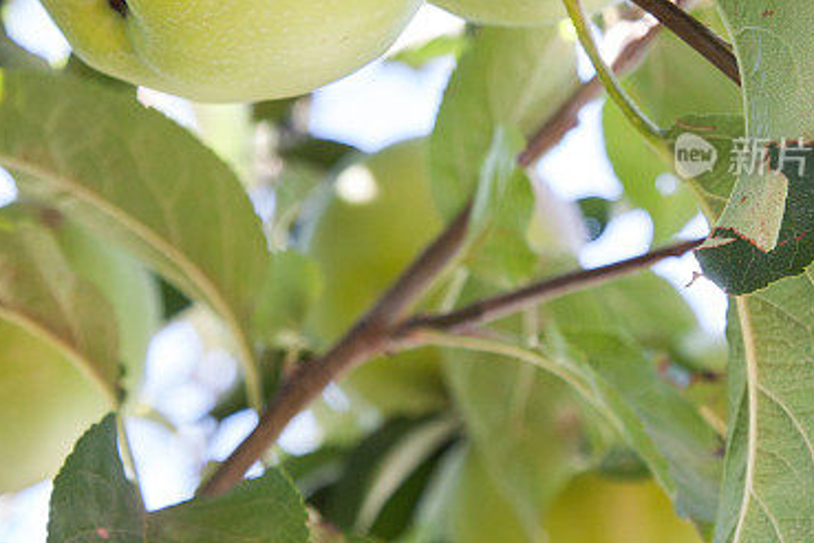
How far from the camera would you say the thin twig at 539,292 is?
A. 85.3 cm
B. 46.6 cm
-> B.
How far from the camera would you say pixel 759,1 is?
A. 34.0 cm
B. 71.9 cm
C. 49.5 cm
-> A.
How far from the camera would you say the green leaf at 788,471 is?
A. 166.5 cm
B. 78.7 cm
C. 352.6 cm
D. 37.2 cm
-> D.
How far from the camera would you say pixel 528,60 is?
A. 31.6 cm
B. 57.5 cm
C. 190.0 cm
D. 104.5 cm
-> B.
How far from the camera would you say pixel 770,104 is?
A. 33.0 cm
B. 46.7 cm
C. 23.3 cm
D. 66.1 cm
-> A.
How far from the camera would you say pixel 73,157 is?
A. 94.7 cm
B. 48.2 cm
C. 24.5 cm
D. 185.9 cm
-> B.
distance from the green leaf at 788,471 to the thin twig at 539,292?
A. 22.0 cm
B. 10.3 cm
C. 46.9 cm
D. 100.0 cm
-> B.
